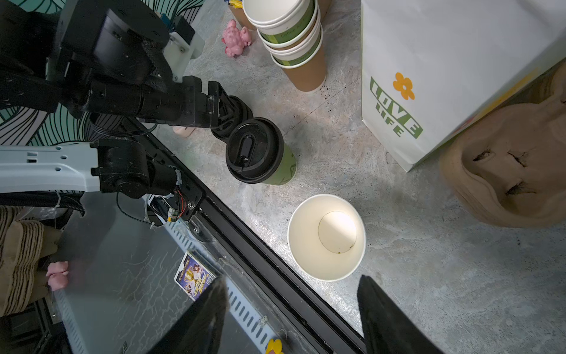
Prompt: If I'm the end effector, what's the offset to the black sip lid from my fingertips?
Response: Left 4.5 centimetres / up 0.2 centimetres / forward 18.8 centimetres

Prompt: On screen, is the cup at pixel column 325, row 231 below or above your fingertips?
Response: Above

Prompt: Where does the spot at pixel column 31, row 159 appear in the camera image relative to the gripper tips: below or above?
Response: Above

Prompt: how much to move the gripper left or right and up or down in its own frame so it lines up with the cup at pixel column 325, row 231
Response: Right 5.9 centimetres / down 13.8 centimetres

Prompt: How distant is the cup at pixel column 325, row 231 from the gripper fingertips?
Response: 24.2 centimetres

